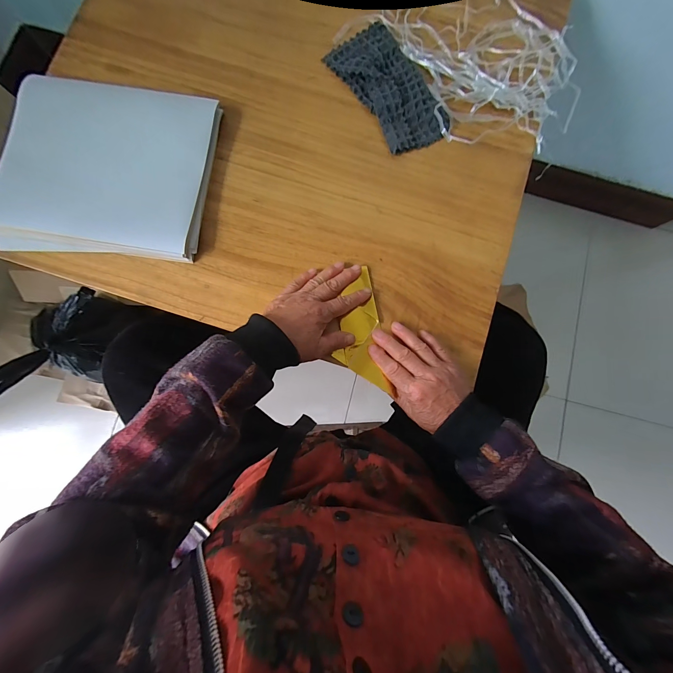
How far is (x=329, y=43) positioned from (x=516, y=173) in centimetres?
32.2

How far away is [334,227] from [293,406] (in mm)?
562

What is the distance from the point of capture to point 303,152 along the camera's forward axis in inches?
15.85

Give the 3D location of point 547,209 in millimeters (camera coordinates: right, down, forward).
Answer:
(719, -432, 1011)

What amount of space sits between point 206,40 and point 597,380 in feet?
5.19

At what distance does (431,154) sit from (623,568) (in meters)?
0.47

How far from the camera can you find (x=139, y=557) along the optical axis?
0.655 feet

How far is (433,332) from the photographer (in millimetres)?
381

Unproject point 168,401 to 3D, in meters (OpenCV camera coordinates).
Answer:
(-0.145, 0.056, 0.256)

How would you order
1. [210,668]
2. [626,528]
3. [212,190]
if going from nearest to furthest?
1. [210,668]
2. [626,528]
3. [212,190]

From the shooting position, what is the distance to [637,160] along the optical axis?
28.90 inches

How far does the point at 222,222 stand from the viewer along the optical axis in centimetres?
38.8

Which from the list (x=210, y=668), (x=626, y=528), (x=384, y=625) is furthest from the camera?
(x=626, y=528)

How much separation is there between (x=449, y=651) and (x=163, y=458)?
226 mm

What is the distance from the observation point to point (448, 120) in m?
0.40

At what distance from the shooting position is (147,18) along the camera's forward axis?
41.7cm

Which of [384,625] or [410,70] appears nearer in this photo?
[384,625]

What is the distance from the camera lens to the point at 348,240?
0.39m

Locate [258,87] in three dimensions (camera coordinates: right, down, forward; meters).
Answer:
(-0.108, -0.346, 0.412)

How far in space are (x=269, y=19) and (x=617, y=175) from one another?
894 millimetres

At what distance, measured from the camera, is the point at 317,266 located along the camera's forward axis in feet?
1.26

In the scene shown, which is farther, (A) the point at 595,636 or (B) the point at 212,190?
(B) the point at 212,190

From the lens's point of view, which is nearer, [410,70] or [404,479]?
[404,479]
